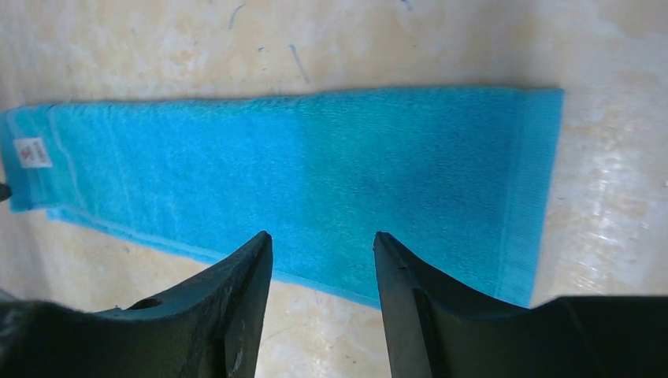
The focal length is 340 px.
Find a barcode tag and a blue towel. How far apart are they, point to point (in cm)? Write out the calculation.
Barcode tag: pixel (33, 157), depth ≈ 35.1 cm
Blue towel: pixel (418, 163), depth ≈ 17.3 cm
Offset in the image plane ≈ 35.8 cm
Depth offset = 35.1 - 17.3 = 17.8 cm
Total distance = sqrt(offset in the image plane^2 + depth offset^2) = sqrt(35.8^2 + 17.8^2) = 40.0 cm
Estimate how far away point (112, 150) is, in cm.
29.0
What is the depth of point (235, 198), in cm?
23.7
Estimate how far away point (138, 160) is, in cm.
27.8
